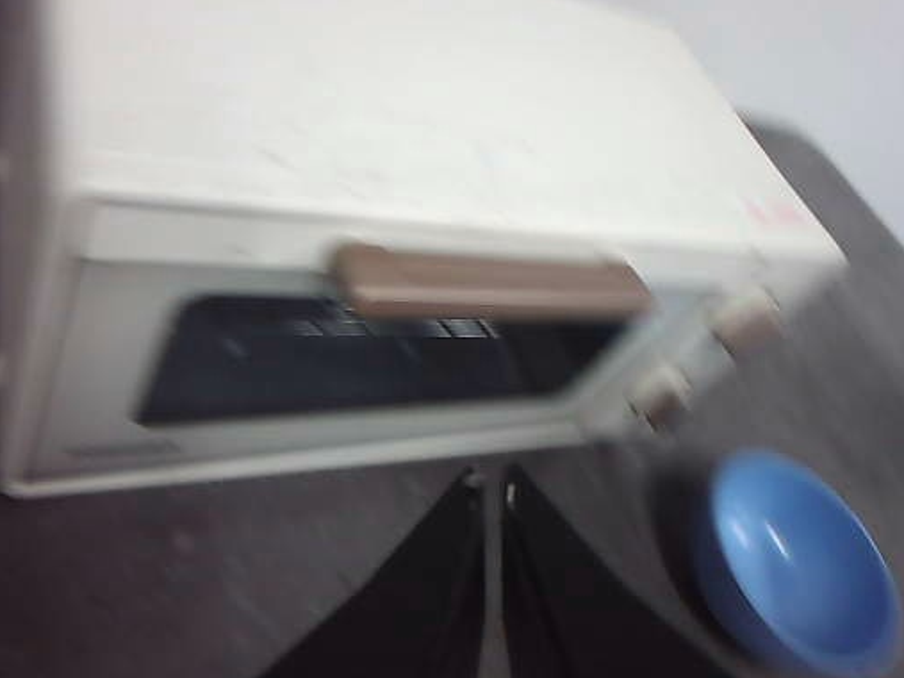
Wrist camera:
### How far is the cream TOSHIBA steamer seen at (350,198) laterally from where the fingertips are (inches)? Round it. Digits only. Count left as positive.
+2

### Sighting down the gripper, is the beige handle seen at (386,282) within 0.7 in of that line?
Nope

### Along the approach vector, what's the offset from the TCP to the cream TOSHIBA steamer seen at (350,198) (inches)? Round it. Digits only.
6

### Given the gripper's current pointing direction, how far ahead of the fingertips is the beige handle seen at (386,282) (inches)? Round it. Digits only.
6

